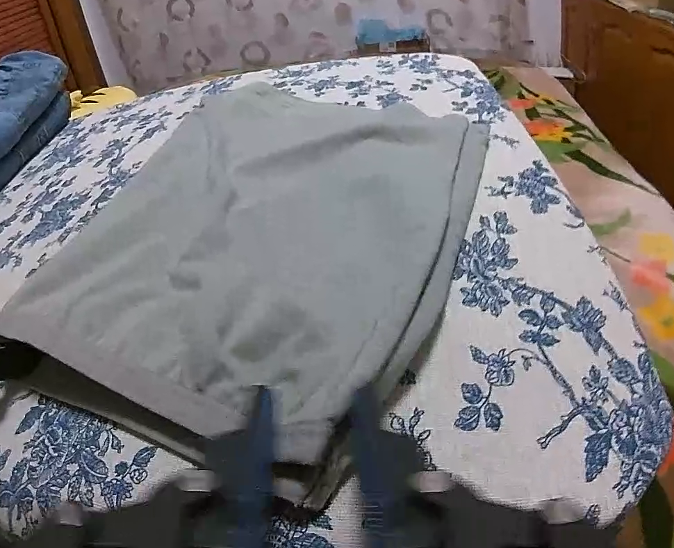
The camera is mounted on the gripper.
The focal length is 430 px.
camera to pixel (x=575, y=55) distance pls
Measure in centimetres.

~166.3 centimetres.

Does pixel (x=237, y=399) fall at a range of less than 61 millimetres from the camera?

No.

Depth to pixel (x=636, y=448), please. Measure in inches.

~4.6 inches.

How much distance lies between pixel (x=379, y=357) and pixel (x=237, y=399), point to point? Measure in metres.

~0.053 metres.

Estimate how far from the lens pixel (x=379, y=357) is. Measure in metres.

~0.152 metres.

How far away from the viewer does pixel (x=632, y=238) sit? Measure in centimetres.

~55.5 centimetres.

